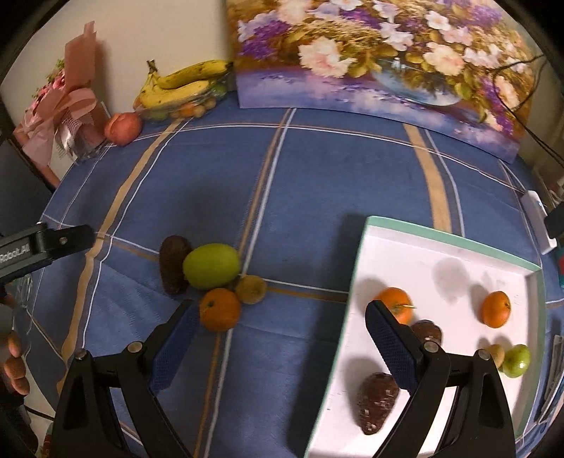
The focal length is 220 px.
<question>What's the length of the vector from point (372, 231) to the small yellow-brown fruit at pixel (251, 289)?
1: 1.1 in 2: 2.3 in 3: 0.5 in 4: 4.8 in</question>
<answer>4: 4.8 in</answer>
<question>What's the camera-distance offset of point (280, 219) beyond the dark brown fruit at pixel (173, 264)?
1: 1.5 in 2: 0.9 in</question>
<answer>1: 1.5 in</answer>
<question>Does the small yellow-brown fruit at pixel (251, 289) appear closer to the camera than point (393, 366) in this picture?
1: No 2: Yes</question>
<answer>1: No</answer>
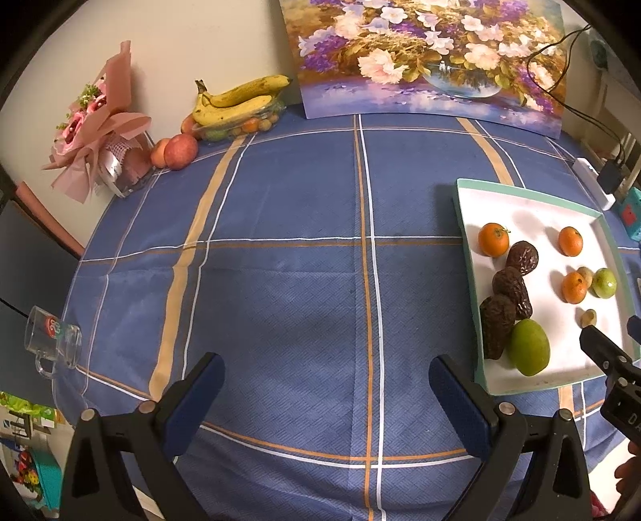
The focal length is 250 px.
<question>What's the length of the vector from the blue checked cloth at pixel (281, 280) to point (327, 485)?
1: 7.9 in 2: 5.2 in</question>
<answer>1: 7.9 in</answer>
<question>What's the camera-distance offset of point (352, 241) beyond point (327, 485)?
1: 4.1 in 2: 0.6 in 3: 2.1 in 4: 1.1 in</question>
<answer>1: 4.1 in</answer>
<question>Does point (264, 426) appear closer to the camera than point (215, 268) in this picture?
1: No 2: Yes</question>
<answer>2: Yes</answer>
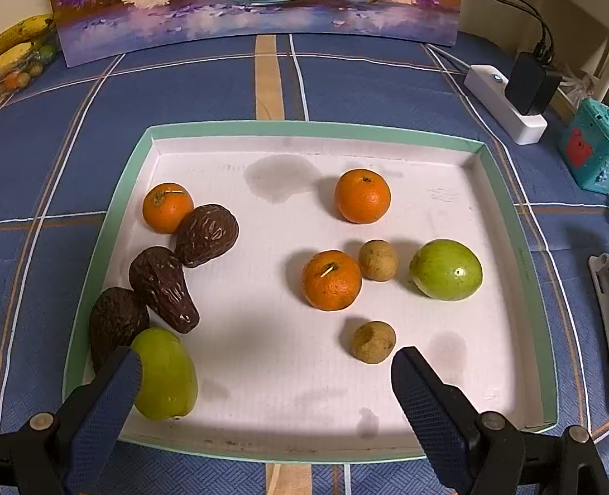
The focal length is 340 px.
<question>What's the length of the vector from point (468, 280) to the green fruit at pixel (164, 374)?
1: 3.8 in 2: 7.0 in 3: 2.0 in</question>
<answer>2: 7.0 in</answer>
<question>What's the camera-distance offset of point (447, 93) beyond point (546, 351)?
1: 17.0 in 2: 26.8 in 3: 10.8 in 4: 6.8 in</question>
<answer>4: 6.8 in</answer>
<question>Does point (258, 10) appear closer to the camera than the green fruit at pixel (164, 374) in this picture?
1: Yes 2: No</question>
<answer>2: No</answer>
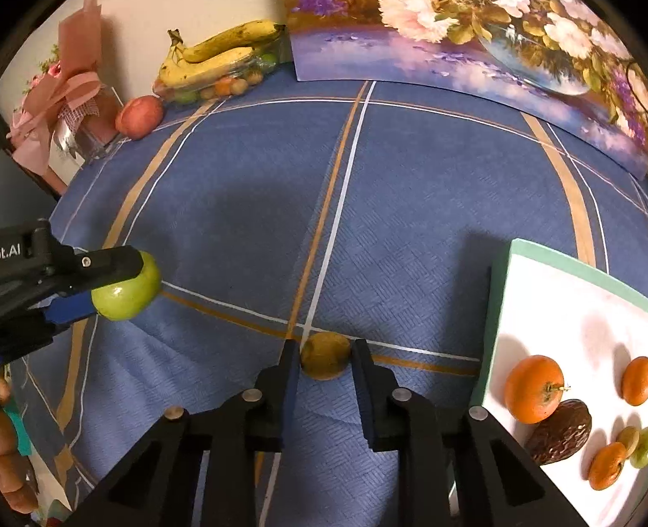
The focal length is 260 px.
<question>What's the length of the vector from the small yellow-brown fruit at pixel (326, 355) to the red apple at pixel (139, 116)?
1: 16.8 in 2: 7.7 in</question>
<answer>1: 16.8 in</answer>
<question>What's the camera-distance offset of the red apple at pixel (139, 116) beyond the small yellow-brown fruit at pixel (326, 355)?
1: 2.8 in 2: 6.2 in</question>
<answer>2: 6.2 in</answer>
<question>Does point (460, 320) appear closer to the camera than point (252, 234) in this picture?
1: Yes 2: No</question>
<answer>1: Yes</answer>
